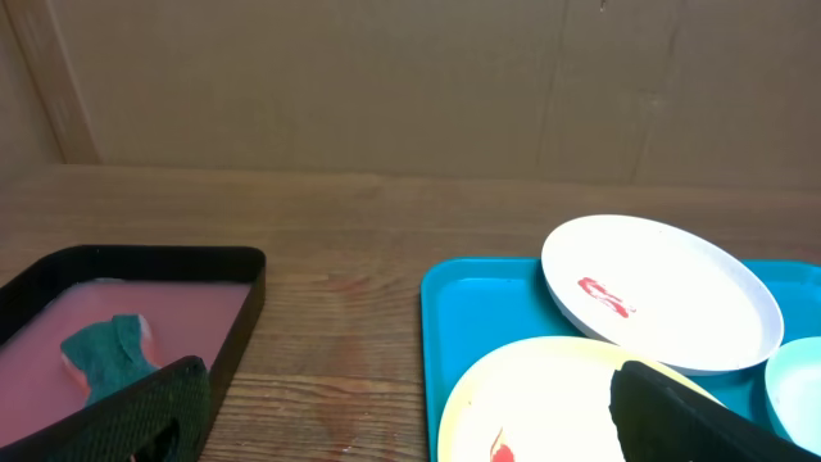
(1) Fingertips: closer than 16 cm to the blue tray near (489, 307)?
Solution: no
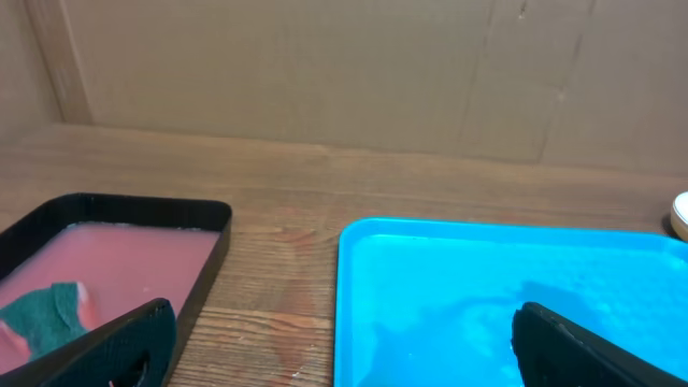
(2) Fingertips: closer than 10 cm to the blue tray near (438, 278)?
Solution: no
